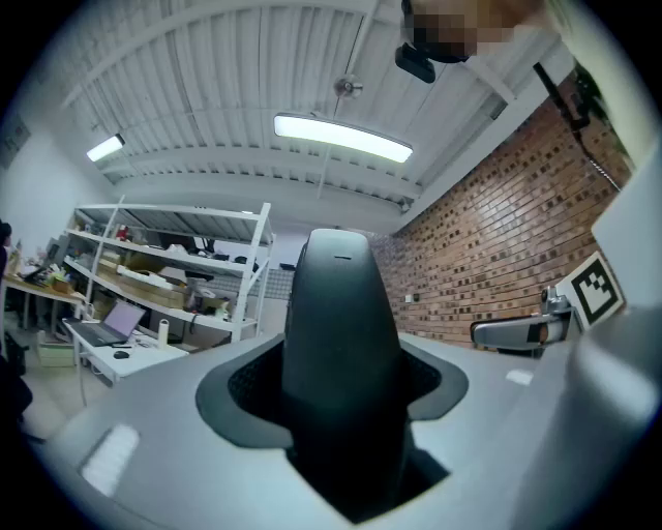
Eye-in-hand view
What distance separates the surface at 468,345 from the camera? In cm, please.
About 84.7 cm.
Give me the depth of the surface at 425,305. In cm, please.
About 127.6 cm.
